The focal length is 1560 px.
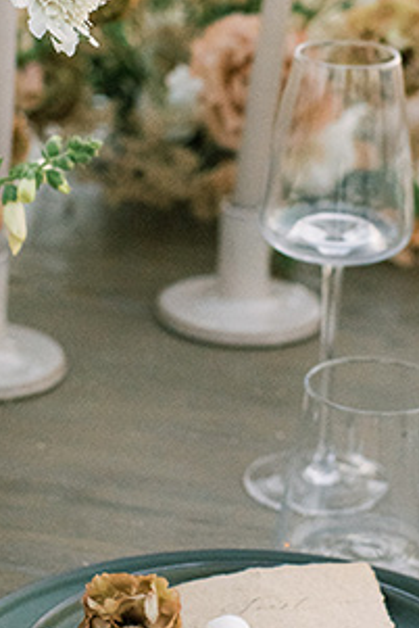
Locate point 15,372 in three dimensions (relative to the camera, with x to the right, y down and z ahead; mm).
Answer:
(-137, 41, 1106)

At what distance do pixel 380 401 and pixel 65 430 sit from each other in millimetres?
283

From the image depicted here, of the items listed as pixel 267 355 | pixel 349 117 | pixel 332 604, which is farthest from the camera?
pixel 267 355

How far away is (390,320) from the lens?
125 cm

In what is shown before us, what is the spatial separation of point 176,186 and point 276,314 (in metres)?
0.21

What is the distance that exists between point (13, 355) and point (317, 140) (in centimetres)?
28

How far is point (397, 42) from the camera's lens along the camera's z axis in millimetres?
1240

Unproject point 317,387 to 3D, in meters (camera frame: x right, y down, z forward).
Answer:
(0.06, 0.04, 0.84)

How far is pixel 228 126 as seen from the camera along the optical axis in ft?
4.14

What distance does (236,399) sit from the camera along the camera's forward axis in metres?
1.11

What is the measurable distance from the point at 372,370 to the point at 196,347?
1.14 feet

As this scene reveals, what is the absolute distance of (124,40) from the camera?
1372mm

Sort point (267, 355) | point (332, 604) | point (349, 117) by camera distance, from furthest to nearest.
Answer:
point (267, 355) > point (349, 117) > point (332, 604)

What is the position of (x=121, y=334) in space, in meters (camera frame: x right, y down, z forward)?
(-0.07, 0.02, 1.21)

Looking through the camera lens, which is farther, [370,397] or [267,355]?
[267,355]

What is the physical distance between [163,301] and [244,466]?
0.26m

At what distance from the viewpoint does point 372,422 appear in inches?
31.2

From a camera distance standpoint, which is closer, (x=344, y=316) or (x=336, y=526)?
(x=336, y=526)

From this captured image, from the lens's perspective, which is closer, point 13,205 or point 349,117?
point 13,205

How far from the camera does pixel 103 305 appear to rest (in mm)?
1259

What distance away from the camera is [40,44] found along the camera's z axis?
4.39 ft

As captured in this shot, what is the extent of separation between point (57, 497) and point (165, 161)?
0.51 m

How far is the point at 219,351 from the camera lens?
1.19 metres
